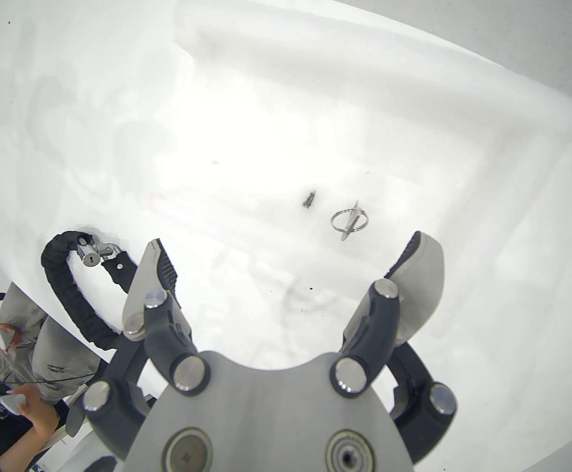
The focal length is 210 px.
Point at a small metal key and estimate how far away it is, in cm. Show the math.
Position in the image: (349, 221)
Edges: (335, 229), (365, 211)
Span in the image = sqrt((365 - 335)^2 + (229 - 211)^2) = 35 px
True span: about 2.8 cm
Distance = focal length * true span / span in the image = 210 * 2.8 / 35 = 16.8 cm
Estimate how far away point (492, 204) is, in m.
0.14
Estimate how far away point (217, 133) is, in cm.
18.5
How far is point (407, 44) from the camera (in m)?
0.13
